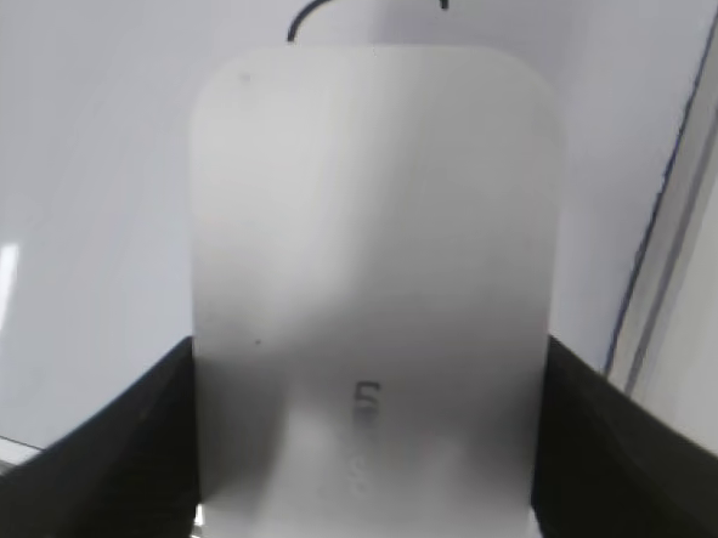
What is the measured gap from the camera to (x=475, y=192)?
0.097 m

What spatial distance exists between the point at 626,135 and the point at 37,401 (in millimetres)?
284

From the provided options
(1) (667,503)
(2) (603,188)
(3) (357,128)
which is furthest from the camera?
(2) (603,188)

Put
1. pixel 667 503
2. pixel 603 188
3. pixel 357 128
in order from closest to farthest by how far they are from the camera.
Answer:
1. pixel 667 503
2. pixel 357 128
3. pixel 603 188

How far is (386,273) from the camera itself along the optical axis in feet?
0.325

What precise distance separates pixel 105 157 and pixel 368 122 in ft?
0.670

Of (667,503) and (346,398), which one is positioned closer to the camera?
(667,503)

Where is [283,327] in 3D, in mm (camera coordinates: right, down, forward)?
(-13, 10, 101)

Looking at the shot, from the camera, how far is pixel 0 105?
0.266 metres

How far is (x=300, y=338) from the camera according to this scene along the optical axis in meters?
0.101

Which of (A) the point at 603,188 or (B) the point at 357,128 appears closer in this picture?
(B) the point at 357,128

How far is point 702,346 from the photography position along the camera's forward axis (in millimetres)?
254

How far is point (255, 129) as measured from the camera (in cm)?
9.6

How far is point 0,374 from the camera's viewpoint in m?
0.281

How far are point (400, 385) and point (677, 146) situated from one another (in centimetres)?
19.7

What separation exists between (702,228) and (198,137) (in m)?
0.228

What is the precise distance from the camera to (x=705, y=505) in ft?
0.214

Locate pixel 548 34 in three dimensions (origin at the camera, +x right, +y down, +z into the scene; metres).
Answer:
(0.077, -0.096, 0.240)

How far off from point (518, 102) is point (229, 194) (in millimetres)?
50

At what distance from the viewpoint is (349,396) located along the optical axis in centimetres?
10.3

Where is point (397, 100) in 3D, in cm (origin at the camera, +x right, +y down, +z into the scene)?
(0.6, -2.7, 9.5)

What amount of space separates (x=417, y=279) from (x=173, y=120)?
0.195 meters
